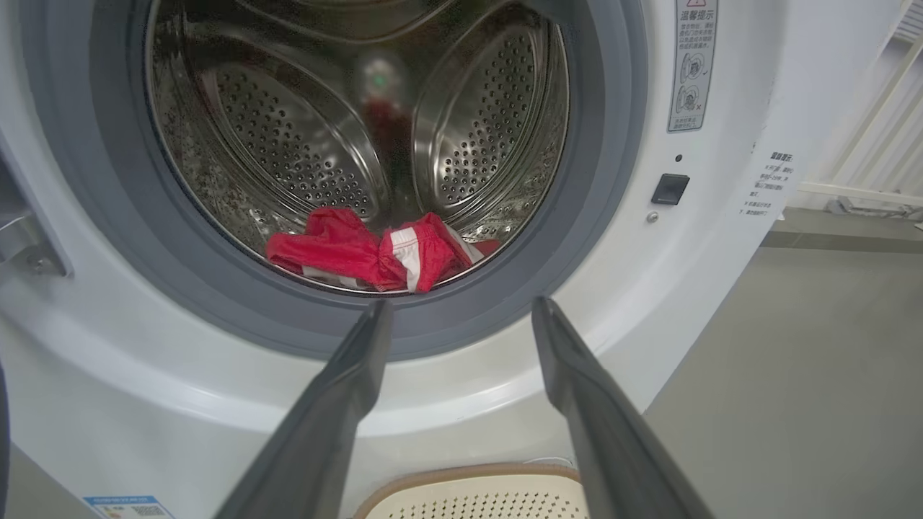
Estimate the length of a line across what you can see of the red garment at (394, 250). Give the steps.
Real size: about 20.8 cm
Edges: (268, 242), (483, 257)
Size in the image = sqrt((483 - 268)^2 + (257 - 242)^2) = 216 px
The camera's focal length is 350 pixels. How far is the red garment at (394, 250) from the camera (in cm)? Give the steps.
Depth = focal length * real size / size in the image = 350 * 20.8 / 216 = 33.7 cm
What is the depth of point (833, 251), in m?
1.421
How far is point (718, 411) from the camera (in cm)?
70.5
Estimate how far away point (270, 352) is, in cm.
28.3
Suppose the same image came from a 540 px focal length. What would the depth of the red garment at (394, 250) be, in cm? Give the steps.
Depth = focal length * real size / size in the image = 540 * 20.8 / 216 = 52.0 cm
